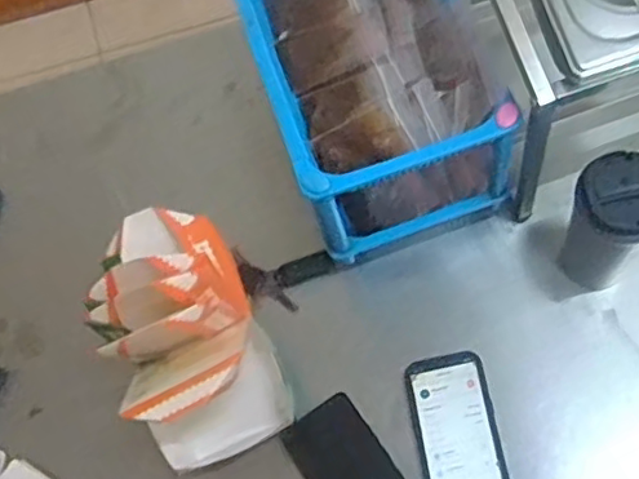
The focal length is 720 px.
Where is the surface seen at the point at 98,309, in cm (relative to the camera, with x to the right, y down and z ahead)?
(-17.4, 5.7, 62.1)

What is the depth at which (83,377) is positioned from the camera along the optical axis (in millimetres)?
788

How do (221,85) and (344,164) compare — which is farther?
(221,85)

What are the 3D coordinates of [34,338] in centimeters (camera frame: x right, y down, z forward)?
(-29.2, 10.5, 81.7)

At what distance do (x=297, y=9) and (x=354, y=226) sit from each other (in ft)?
0.73

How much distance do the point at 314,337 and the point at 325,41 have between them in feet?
0.97

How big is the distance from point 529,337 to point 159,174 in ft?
1.50

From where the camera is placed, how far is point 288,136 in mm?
645

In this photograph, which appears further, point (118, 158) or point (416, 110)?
point (118, 158)

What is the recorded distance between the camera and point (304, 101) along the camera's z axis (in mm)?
700

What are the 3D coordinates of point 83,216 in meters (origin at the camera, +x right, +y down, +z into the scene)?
(-0.258, -0.025, 0.868)

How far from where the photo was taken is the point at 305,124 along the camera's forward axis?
2.255 ft

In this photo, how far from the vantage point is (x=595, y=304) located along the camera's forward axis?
70.5cm

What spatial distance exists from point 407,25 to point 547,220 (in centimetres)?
26.0

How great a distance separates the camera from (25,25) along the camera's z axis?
2.06m

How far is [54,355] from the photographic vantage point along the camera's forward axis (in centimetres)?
80.4

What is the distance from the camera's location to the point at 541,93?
0.56 meters

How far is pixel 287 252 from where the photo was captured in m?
0.79

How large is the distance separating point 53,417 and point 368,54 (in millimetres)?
475

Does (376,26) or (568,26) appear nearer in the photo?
(568,26)

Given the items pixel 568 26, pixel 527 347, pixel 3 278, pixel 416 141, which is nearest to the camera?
pixel 568 26

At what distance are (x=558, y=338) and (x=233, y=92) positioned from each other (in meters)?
0.47

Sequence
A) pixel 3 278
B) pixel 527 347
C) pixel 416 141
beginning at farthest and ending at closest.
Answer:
pixel 3 278 > pixel 527 347 > pixel 416 141
